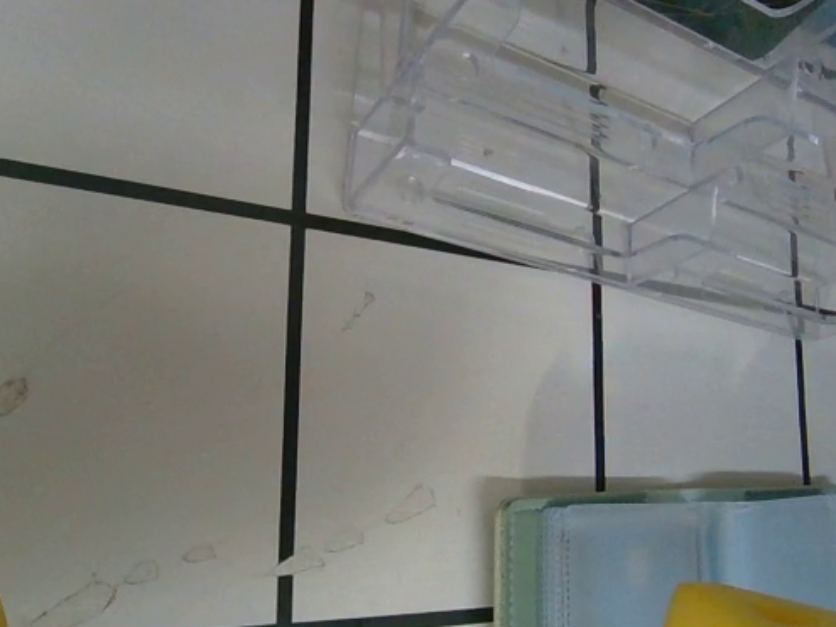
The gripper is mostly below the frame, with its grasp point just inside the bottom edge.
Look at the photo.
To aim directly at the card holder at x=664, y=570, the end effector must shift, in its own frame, down.
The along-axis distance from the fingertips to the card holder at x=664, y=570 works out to 78 millimetres.
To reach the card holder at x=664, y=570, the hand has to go right.
